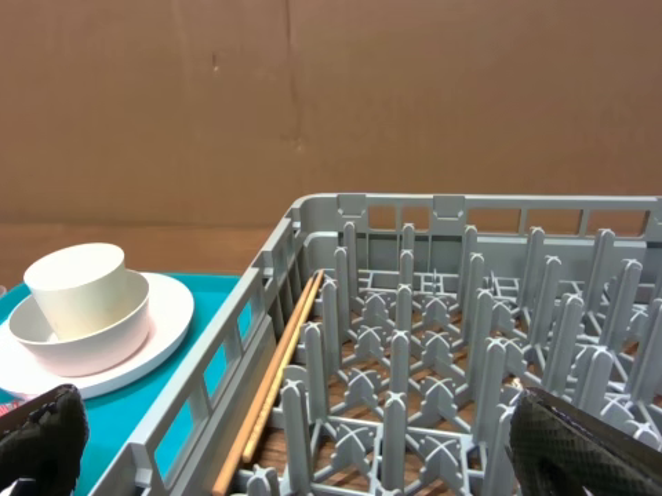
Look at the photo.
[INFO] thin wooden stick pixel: [284, 361]
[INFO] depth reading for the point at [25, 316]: 36.5 cm.
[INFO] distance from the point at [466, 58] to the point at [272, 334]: 38.8 cm.
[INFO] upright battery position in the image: Not in the image.
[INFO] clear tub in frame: No.
